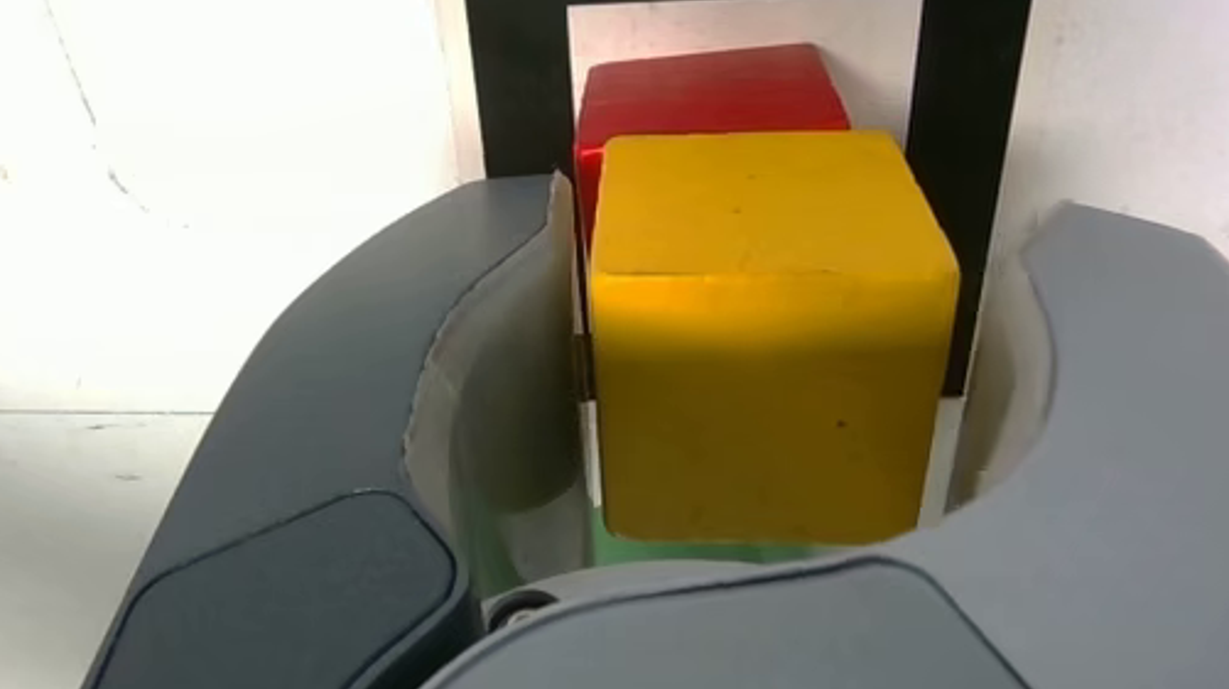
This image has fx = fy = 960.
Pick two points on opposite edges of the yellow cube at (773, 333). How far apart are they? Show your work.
Physical size ~ 5.2 cm
Edges: (769, 132), (778, 542)
Size in the image = sqrt((778 - 769)**2 + (542 - 132)**2) = 410 px
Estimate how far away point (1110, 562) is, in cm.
6.0
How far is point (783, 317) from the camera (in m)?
0.102
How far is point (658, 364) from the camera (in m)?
0.106
